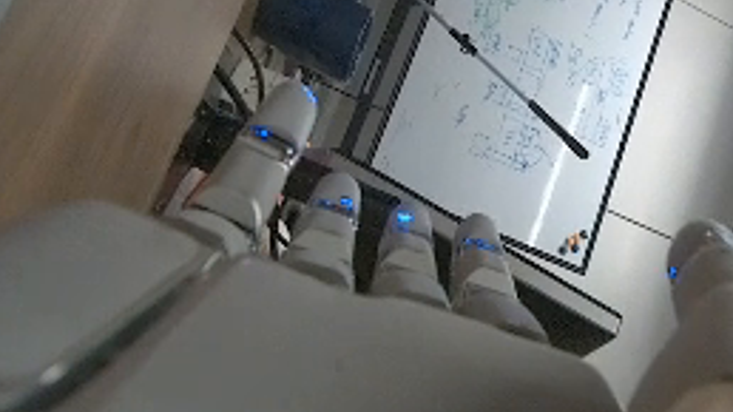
> What's the distance to the point at column 521, row 240 from the camera position, in m?
1.97m
> What's the range from the camera to the point at column 657, row 112, in m?
2.18m
> What distance separates the point at column 521, row 240 from the point at column 623, row 211, in m?
0.52m
